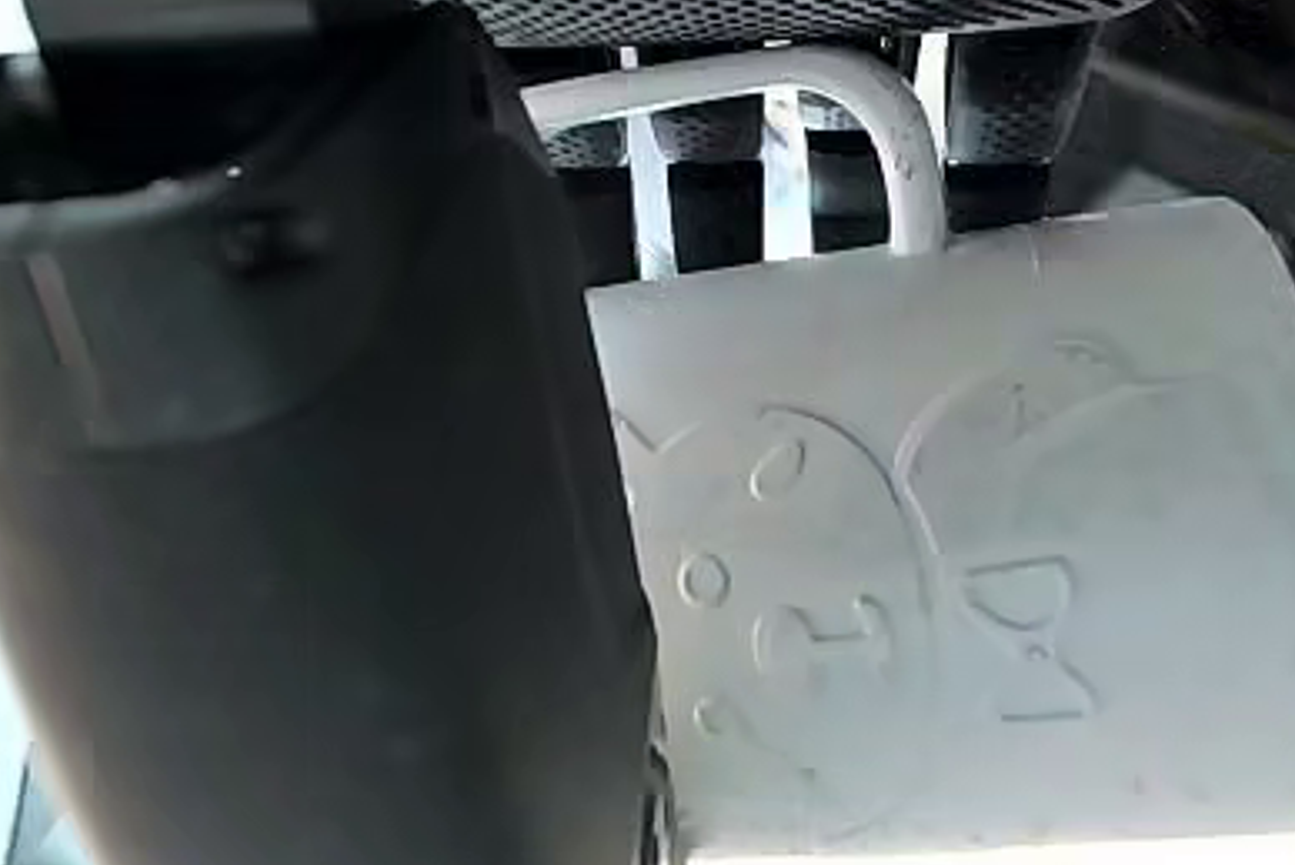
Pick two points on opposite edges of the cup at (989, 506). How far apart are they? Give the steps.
Physical size ≈ 5.7 cm
Endpoints: (951, 245), (1040, 843)
Size in the image = √((1040 − 951)² + (843 − 245)²) = 605 px
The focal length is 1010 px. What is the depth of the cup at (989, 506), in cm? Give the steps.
Distance from the camera = focal length × physical size / size in the image = 1010 × 5.7 / 605 = 9.5 cm
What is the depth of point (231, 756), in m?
0.054
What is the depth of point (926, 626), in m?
0.092
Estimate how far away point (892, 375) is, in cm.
9.7
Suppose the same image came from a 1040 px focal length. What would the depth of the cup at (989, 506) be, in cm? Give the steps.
Distance from the camera = focal length × physical size / size in the image = 1040 × 5.7 / 605 = 9.8 cm
